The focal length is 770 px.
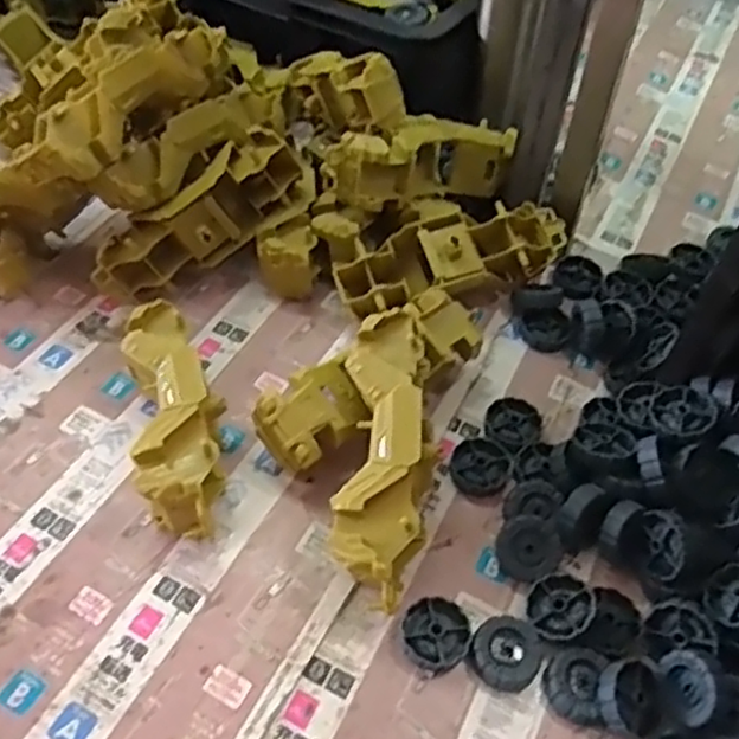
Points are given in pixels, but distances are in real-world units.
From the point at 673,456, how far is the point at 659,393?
0.049 m

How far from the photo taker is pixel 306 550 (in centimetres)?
46.7

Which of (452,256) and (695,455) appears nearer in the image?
(695,455)

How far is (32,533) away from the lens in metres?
0.472

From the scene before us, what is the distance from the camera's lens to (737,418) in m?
0.480

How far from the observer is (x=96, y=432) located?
20.61 inches

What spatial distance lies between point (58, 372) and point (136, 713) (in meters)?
0.258

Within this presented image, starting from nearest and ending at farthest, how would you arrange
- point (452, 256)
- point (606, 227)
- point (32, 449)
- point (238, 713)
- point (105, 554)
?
point (238, 713) < point (105, 554) < point (32, 449) < point (452, 256) < point (606, 227)

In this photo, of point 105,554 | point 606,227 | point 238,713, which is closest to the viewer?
point 238,713

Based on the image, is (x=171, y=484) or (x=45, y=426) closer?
(x=171, y=484)

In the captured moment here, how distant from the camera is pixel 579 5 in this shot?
0.509 metres

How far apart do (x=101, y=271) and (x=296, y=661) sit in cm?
32.5

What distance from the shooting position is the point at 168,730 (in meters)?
0.398

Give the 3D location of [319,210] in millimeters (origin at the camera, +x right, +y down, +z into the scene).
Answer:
(-39, -125, 602)

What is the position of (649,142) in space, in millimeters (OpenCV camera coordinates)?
(281, -227, 769)

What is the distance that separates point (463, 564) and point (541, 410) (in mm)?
137

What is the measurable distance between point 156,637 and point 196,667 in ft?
0.095

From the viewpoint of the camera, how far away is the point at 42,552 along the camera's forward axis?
464mm

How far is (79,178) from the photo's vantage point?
1.733 ft

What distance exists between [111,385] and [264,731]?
10.41 inches

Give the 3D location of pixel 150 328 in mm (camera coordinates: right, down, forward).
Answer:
(-150, -28, 528)

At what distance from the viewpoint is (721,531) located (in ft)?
1.491

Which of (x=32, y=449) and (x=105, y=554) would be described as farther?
(x=32, y=449)
